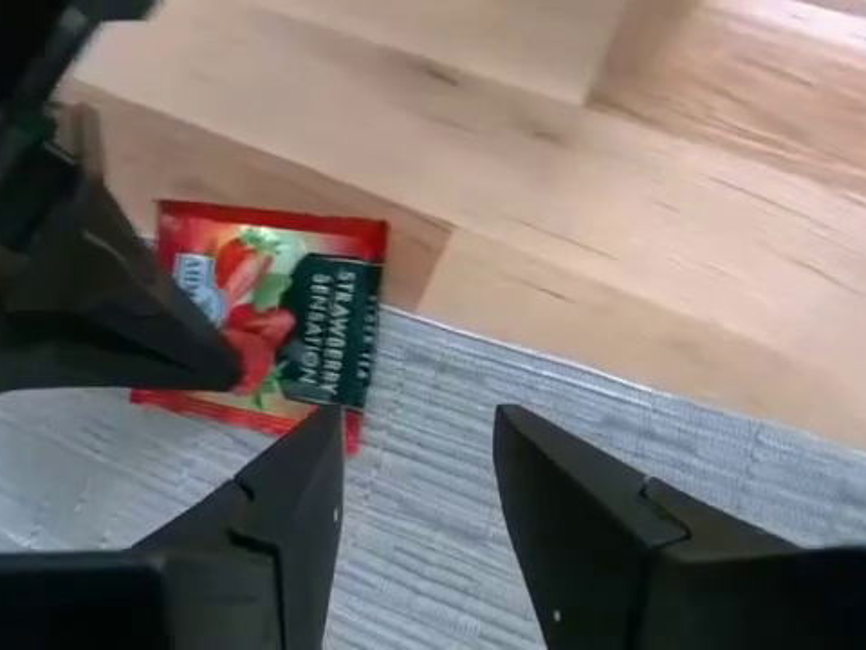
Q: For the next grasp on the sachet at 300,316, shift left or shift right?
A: Left
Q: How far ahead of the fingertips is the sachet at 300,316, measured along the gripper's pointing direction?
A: 0.072 meters
